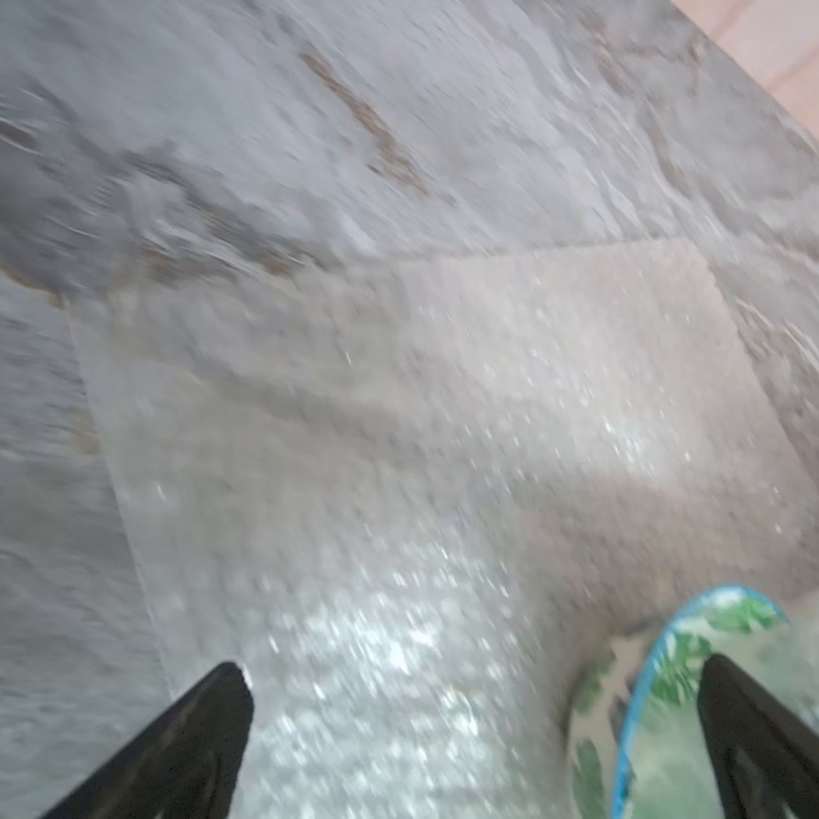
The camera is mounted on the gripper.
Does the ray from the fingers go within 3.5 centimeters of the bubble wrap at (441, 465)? yes
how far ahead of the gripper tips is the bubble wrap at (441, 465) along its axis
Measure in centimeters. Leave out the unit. 9.4
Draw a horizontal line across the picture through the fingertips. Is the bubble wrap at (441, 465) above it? yes
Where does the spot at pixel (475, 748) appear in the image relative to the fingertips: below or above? below
